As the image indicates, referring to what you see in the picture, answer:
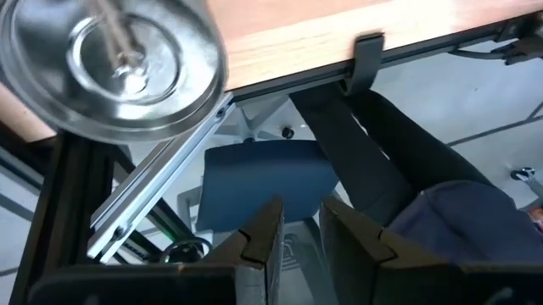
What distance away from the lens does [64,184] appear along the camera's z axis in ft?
0.565

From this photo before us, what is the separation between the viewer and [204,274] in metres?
0.035

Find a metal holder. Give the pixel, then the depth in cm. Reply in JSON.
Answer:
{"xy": [114, 63], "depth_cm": 10.4}

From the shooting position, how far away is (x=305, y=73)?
0.248 metres

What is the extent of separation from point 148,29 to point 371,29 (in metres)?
0.193

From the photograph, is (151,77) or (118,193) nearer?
(151,77)

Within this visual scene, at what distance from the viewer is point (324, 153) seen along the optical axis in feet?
3.041

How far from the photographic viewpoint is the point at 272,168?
895 mm

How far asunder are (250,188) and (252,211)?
0.506 ft

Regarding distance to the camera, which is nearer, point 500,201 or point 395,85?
point 500,201

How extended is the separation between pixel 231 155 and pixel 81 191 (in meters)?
0.705

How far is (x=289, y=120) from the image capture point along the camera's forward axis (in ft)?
4.022

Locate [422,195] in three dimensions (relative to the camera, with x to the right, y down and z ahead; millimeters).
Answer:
(365, 99, 672)

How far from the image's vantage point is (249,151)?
2.971ft

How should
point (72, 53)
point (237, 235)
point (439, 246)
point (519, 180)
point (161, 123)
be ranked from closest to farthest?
1. point (237, 235)
2. point (72, 53)
3. point (161, 123)
4. point (439, 246)
5. point (519, 180)

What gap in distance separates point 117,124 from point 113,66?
0.099 feet

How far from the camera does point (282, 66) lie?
0.235 m

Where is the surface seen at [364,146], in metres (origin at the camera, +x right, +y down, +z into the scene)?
(0.269, -0.025, 0.816)
